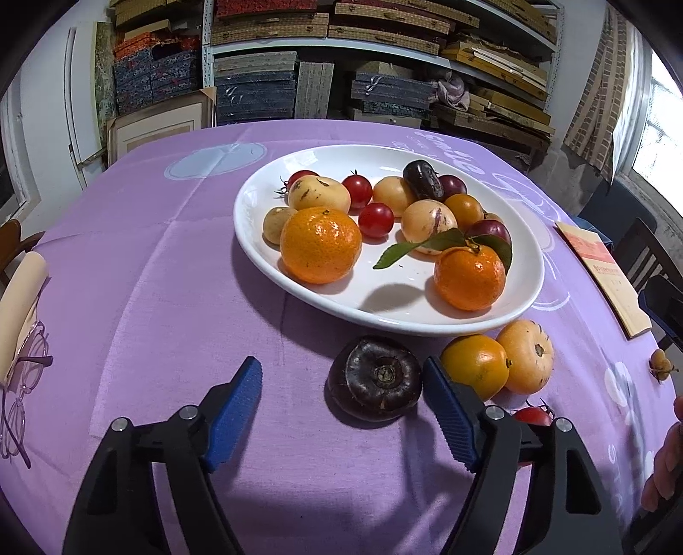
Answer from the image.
Compared to 3 centimeters, is the orange fruit at 321,241 wider? Write 1 for yes and 0 for no.
1
Estimate the distance that separates the dark purple round fruit at 375,376 and the red tomato at 375,218. I need it in centimeters.
About 11.7 centimeters
How far away from the viewer does the white oval plate at 397,299 sit, in centimeters?
About 16.1 centimeters
